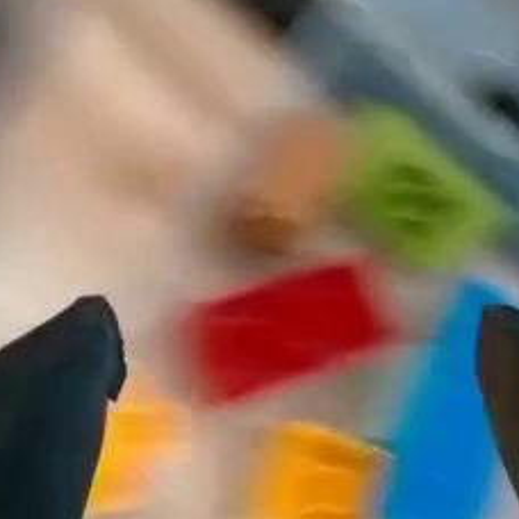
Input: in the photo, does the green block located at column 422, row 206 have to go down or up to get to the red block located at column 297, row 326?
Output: down
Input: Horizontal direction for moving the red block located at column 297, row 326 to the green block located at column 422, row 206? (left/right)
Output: right
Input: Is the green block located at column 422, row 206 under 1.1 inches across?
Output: no
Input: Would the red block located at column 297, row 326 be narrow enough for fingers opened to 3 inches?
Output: yes
